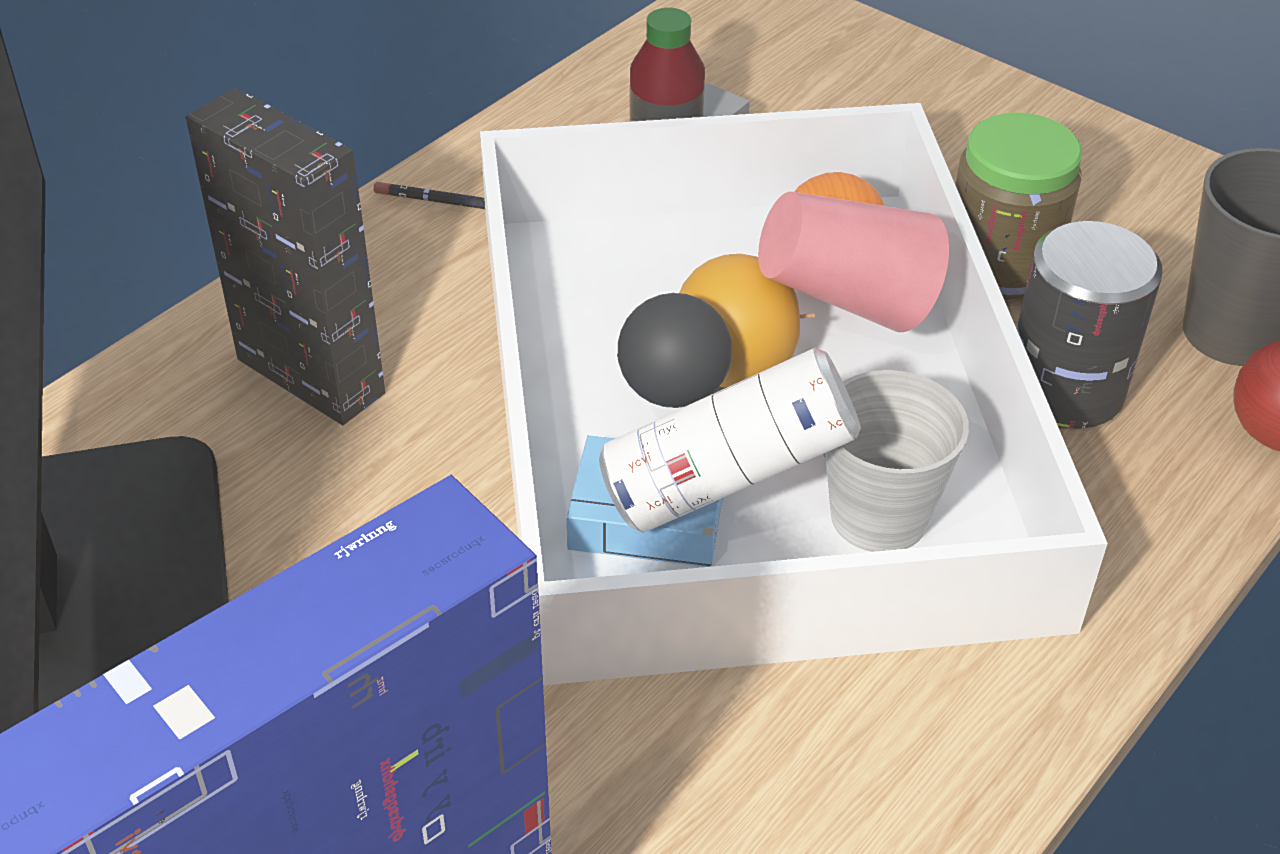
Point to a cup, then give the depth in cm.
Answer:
[857,256], 98.6 cm

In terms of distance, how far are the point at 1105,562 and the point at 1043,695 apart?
0.106 metres

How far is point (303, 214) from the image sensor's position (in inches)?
36.39

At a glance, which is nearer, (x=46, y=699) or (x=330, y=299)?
(x=46, y=699)

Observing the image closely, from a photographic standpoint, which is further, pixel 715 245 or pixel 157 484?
pixel 715 245

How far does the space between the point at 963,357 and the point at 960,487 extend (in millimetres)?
109

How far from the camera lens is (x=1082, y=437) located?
103.7cm

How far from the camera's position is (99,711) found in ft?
1.747

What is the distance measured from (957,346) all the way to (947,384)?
3.4 centimetres

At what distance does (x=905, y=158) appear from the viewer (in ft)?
3.848

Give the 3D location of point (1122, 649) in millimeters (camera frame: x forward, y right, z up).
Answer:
(922, 263, -121)

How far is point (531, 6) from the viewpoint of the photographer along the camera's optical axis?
306.8 centimetres

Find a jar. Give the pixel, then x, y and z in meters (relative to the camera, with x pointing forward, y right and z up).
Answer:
(1018,189), at (1.059, 0.237, 0.148)

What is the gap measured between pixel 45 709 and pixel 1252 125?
8.736 feet

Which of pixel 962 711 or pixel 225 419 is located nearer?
pixel 962 711

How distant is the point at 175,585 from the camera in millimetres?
934

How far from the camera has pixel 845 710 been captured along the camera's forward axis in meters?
0.892

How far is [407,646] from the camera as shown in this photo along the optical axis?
1.836 feet

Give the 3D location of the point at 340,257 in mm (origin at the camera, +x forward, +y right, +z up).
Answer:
(959, -169, 96)
